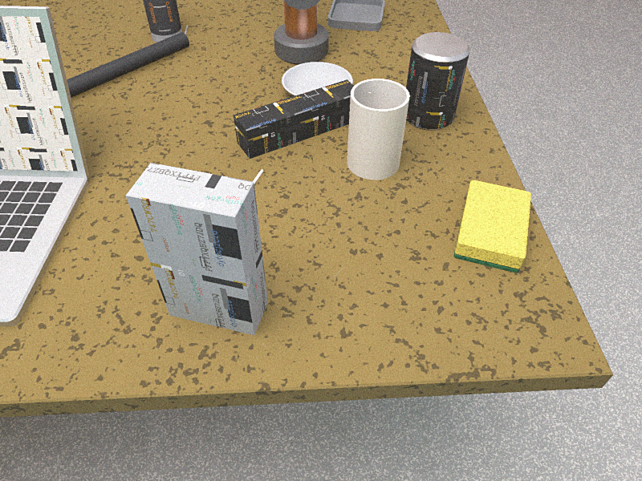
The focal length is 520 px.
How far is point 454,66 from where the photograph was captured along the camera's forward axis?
25.73 inches

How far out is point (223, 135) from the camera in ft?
2.348

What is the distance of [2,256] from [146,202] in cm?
26.0

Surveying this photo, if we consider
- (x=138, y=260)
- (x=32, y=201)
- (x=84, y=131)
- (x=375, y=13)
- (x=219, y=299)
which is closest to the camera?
(x=219, y=299)

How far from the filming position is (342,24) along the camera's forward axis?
926 mm

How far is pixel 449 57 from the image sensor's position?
64.6cm

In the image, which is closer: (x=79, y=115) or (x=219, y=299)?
(x=219, y=299)

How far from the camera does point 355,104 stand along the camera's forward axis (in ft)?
1.947

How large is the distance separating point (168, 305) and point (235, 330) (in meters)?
0.069

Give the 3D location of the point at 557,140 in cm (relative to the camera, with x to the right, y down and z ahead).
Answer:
(86.5, -36.6, 190.2)

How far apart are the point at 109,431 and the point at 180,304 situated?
0.838 metres

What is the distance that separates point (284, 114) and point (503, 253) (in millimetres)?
324

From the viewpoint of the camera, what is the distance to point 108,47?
880 mm

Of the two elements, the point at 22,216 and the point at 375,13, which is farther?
the point at 375,13

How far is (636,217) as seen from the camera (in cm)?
163.6

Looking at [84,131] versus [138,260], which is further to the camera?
[84,131]

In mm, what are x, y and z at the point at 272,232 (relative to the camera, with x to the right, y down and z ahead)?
(-55, -9, 593)

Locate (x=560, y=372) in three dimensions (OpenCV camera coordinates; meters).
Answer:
(0.220, 0.121, 0.477)

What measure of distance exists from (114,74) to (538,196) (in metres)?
1.371

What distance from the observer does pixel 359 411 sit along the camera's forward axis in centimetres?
120.1

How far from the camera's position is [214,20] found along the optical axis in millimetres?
951

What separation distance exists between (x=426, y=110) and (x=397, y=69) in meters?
0.172

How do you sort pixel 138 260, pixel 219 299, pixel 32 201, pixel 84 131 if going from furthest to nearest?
pixel 84 131
pixel 32 201
pixel 138 260
pixel 219 299
